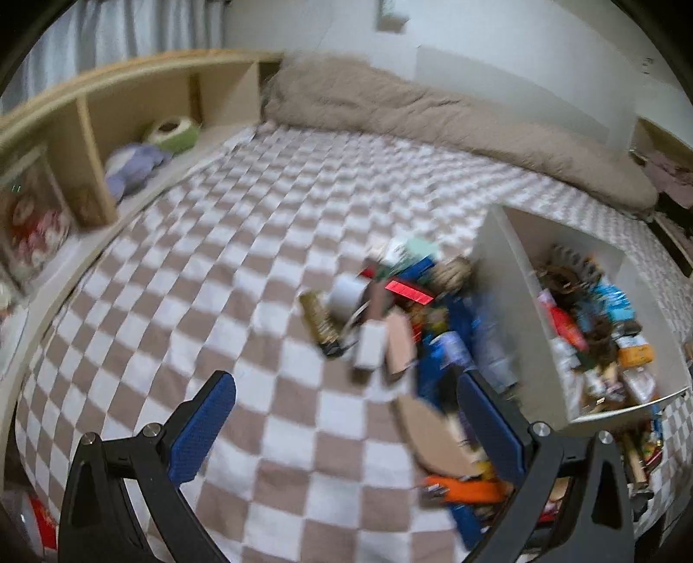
From where the picture was taken, the point at (203, 468) is about 0.151 m away.
The point at (503, 453) lies at a distance from the point at (203, 468) of about 0.198 m.
In this image, the depth of the point at (207, 242) is roughly 0.334 m.
